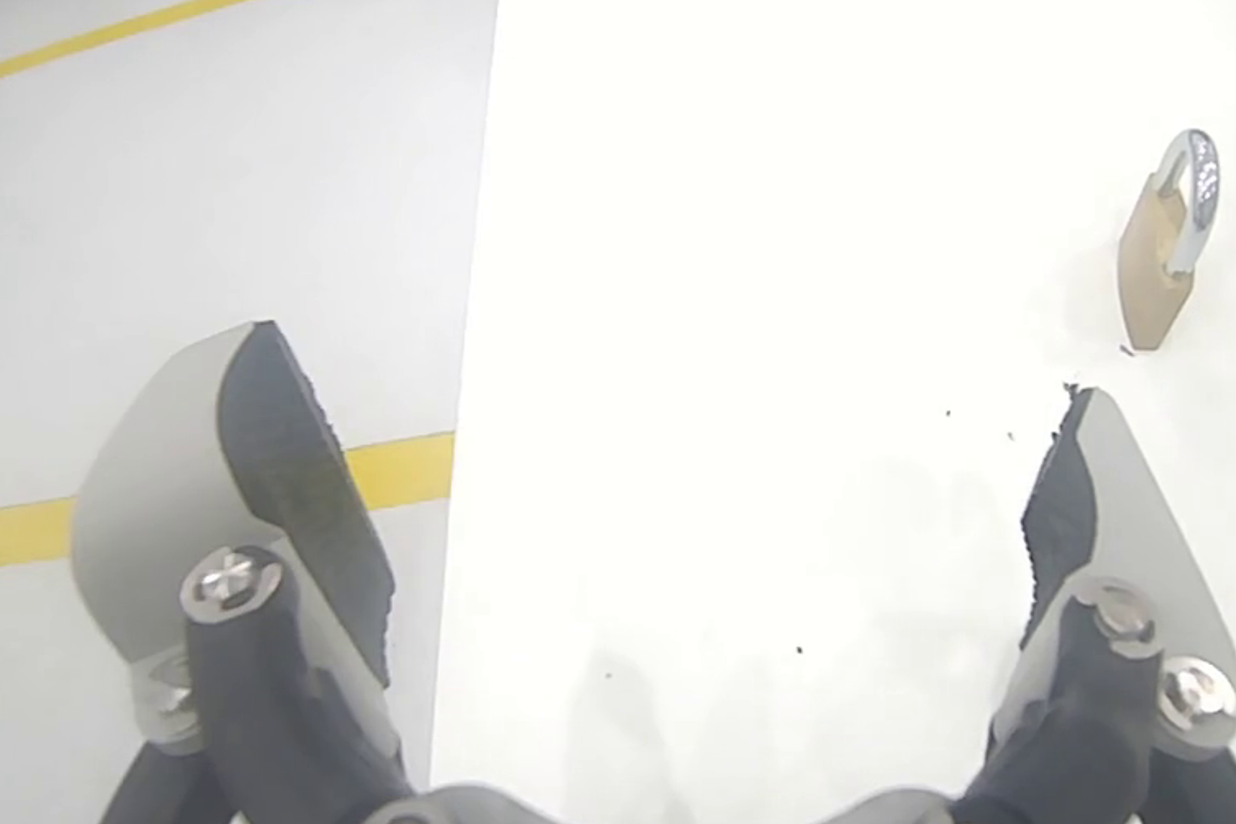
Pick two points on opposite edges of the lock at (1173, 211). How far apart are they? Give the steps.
True span ≈ 6.7 cm
Endpoints: (1128, 345), (1201, 131)
Apparent span = √((1201 − 1128)² + (345 − 131)²) = 226 px
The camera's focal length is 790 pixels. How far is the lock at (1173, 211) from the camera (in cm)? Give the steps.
Depth = focal length × true span / apparent span = 790 × 6.7 / 226 = 23.4 cm
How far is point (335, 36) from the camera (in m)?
1.758
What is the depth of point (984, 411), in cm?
24.7
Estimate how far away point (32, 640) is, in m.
1.054
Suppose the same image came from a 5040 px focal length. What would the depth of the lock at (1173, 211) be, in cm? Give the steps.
Depth = focal length × true span / apparent span = 5040 × 6.7 / 226 = 149.4 cm
